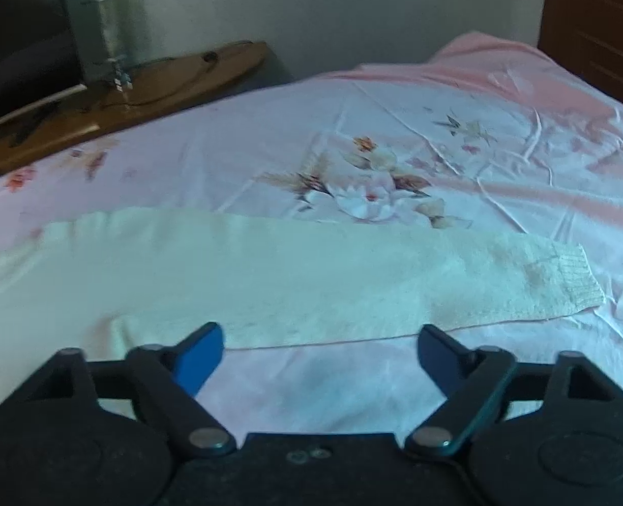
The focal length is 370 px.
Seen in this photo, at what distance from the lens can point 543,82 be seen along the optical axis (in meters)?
0.499

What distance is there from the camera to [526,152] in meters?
0.399

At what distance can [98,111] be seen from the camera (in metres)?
0.784

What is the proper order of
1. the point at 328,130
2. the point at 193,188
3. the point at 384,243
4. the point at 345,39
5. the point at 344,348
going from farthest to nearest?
1. the point at 345,39
2. the point at 328,130
3. the point at 193,188
4. the point at 384,243
5. the point at 344,348

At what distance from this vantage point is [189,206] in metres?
0.365

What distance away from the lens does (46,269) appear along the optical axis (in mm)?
303

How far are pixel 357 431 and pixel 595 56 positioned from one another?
1.538 m

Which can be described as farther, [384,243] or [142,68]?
[142,68]

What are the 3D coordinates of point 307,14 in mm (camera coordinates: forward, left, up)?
(1057, 16, 773)

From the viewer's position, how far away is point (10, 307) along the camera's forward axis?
27.0cm

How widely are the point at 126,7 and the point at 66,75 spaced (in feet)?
0.868

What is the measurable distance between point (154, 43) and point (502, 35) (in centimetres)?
136.0

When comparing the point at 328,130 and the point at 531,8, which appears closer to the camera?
the point at 328,130

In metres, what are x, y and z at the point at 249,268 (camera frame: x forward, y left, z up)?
(0.303, 0.050, -0.013)

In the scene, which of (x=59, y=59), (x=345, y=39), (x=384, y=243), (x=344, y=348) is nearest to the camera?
(x=344, y=348)

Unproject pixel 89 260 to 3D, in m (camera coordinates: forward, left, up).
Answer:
(0.311, 0.207, -0.008)

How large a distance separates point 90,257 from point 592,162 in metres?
0.574

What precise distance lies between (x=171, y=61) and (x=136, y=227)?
901 millimetres

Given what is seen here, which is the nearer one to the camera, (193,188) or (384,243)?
(384,243)

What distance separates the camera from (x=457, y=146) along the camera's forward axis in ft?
1.353

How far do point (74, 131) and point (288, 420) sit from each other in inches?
32.73

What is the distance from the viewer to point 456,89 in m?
0.530

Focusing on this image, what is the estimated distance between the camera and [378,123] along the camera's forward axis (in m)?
0.456
